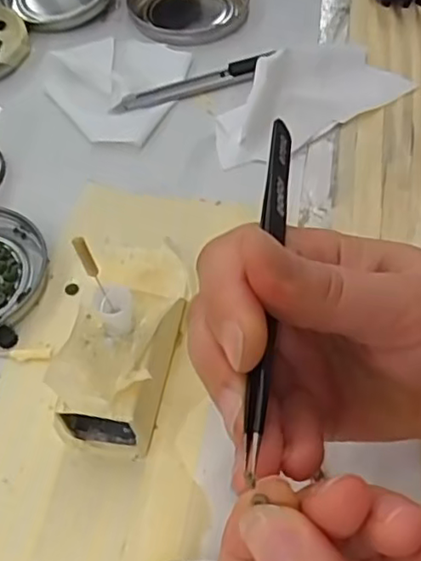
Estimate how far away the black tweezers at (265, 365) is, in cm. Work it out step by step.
Opposite edges: (281, 119), (249, 482)
Actual span across the line of sight ≈ 10.7 cm
Apparent span = √((281 − 249)² + (482 − 119)²) = 364 px
Focal length ≈ 630 px
Distance from the camera = focal length × actual span / apparent span = 630 × 10.7 / 364 = 18.5 cm
